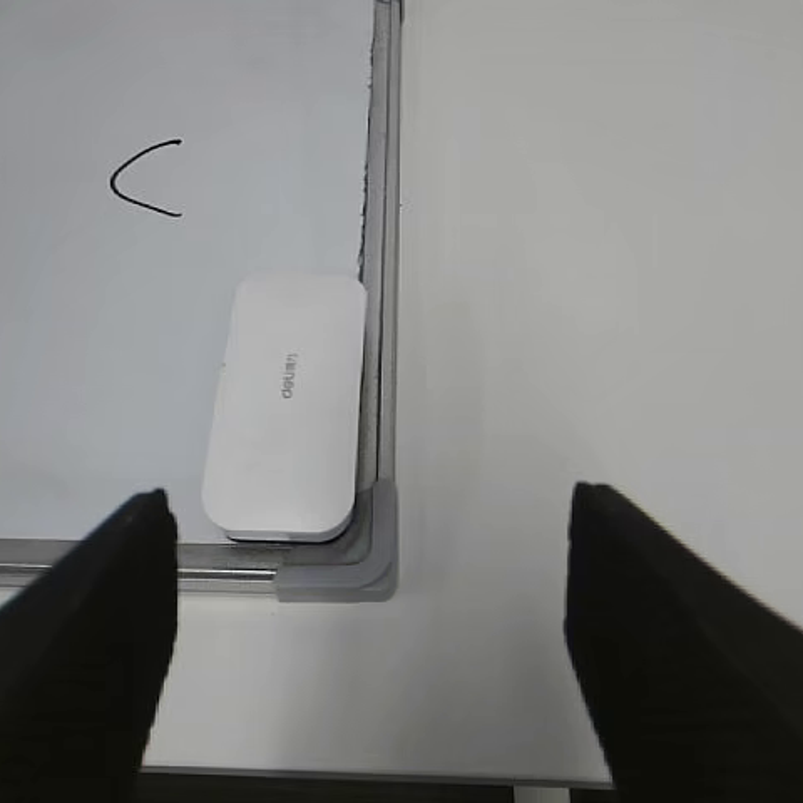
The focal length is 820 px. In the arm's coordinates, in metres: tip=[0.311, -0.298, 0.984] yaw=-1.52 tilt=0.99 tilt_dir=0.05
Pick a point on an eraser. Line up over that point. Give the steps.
Eraser: pixel (286, 407)
Going straight down, the gripper lands at: (355, 752)
Offset right in the picture ≈ -0.030 m
Offset up in the picture ≈ 0.138 m
Picture right, in the arm's axes = (cos(yaw), sin(yaw)) = (cos(-1.52), sin(-1.52)) = (0.051, -0.999)
Picture up, in the arm's axes = (-sin(yaw), cos(yaw)) = (0.999, 0.051)
Move = offset right × picture right + offset up × picture up = -0.030 × (0.051, -0.999) + 0.138 × (0.999, 0.051) = (0.136, 0.037) m
New position = tip + move = (0.311, -0.298) + (0.136, 0.037) = (0.447, -0.261) m
Length of the move = √(0.136² + 0.037²) = 0.141 m
Lined up before moving (within 0.02 m)? 0.141 ≥ 0.02, so no
